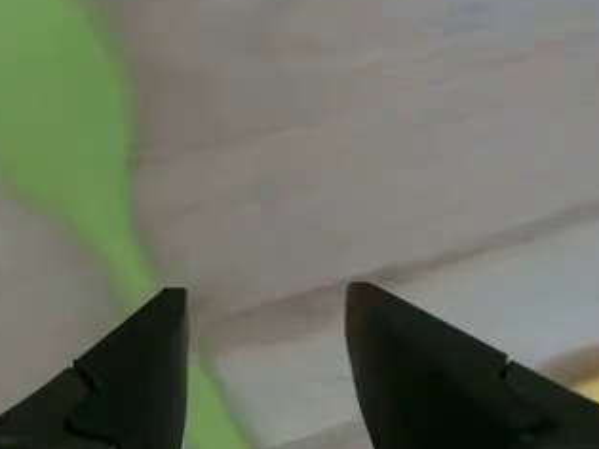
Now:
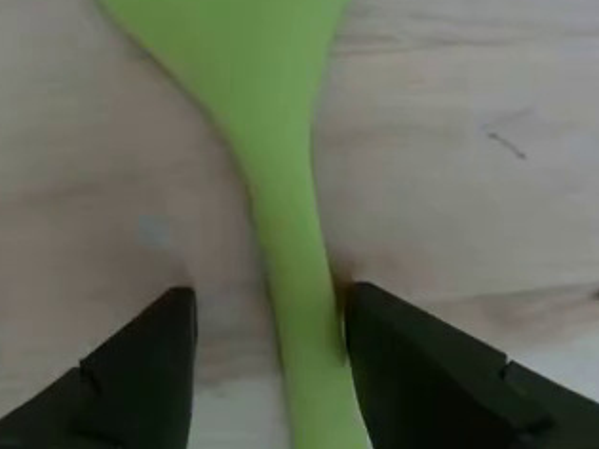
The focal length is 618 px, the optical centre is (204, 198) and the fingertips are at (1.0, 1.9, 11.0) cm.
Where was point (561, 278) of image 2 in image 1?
[337, 276]
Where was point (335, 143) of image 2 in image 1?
[150, 223]
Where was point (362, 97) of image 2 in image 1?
[158, 191]
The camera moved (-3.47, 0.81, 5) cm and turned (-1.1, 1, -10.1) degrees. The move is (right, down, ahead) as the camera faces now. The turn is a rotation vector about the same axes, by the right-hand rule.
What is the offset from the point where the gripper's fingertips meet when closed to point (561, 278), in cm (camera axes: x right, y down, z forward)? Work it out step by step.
Same point in image 1: (337, 276)
Lens distortion: small
Without the rotation = (337, 276) rotated by (1.1, -1, 10.1) degrees = (311, 285)
Parallax in x = 311 - 561 = -250 px
Pixels from centre = 311 - 204 = 107 px
Depth = (focal length * move right - pixels from centre * move ahead) / parallax = (618 * (-3.47) - 107 * 5) / (-250) = (-2144.46 - 535) / (-250) = -2679.46 / (-250) = 10.7 cm
Right of the camera = (x - centre x) * depth / focal length = (561 - 204) * 10.7 / 618 = 6.2 cm
Down from the camera = (y - centre y) * depth / focal length = (278 - 198) * 10.7 / 618 = 1.4 cm
Offset = (right, down, depth) - fingertips = (6.2, 1.4, 10.7) - (1.0, 1.9, 11.0) = (5.2, -0.5, -0.3) cm
Would the fingertips close on that exact spot? no
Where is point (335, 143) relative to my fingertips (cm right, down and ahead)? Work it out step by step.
Same point in image 1: (150, 223)
Lens distortion: small
Without the rotation = (150, 223) rotated by (1.1, -1, 10.1) degrees = (137, 200)
Parallax in x = 137 - 335 = -198 px
Pixels from centre = 137 - 204 = -67 px
Depth = (focal length * move right - pixels from centre * move ahead) / parallax = (618 * (-3.47) - (-67) * 5) / (-198) = (-2144.46 - (-335)) / (-198) = -1809.46 / (-198) = 9.1 cm
Right of the camera = (x - centre x) * depth / focal length = (335 - 204) * 9.1 / 618 = 1.9 cm
Down from the camera = (y - centre y) * depth / focal length = (143 - 198) * 9.1 / 618 = -0.8 cm
Offset = (right, down, depth) - fingertips = (1.9, -0.8, 9.1) - (1.0, 1.9, 11.0) = (0.9, -2.7, -1.9) cm
Would the fingertips close on that exact spot? no
